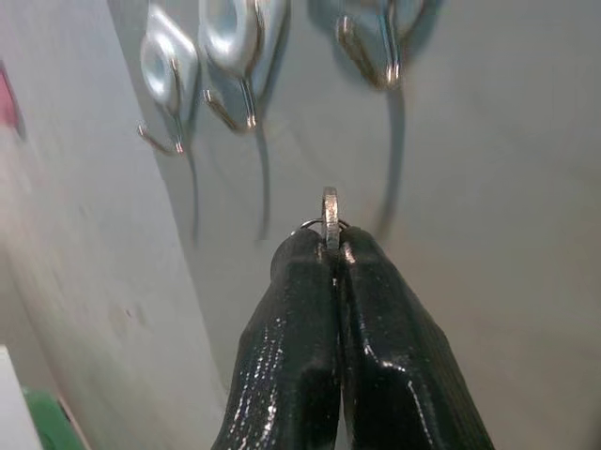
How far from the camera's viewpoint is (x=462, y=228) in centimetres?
9.5

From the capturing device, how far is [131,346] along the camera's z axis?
1.386ft

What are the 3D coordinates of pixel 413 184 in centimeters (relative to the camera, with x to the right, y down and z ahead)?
(3.1, -1.0, 10.3)

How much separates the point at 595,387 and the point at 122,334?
1.494 feet

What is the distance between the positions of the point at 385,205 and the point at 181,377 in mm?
274

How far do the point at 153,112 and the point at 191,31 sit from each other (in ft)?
0.22

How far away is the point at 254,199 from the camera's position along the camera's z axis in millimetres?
161

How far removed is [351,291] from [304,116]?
7.4 centimetres

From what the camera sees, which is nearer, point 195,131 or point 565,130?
point 565,130

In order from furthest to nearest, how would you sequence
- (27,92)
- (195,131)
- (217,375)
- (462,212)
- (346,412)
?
(27,92)
(217,375)
(195,131)
(462,212)
(346,412)

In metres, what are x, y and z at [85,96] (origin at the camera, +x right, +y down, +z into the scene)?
(-0.167, -0.097, 0.295)

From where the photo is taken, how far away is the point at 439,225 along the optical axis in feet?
0.33

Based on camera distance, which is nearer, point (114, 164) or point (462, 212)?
point (462, 212)

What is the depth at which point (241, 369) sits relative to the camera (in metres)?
0.06

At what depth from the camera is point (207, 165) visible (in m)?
0.18

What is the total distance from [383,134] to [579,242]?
0.172 ft

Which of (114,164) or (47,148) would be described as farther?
(47,148)

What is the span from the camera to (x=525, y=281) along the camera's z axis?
0.286 feet

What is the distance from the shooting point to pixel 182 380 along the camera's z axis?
1.031 ft

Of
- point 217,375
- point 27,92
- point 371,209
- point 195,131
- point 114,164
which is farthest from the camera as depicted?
point 27,92

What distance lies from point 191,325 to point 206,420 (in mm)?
90

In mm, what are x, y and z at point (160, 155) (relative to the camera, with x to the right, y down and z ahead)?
(-83, -39, 224)

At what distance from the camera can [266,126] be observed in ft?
0.47
